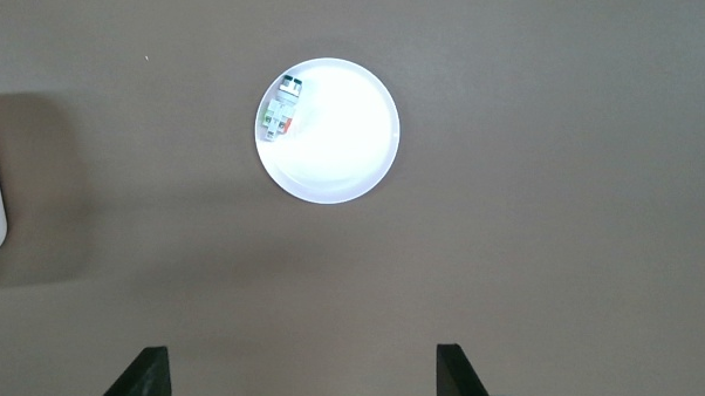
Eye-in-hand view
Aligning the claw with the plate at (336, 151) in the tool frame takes 2.0 centimeters right and 5.8 centimeters up.
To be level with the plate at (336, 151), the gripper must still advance 44.2 centimeters.
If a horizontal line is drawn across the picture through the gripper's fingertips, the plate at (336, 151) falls above it.
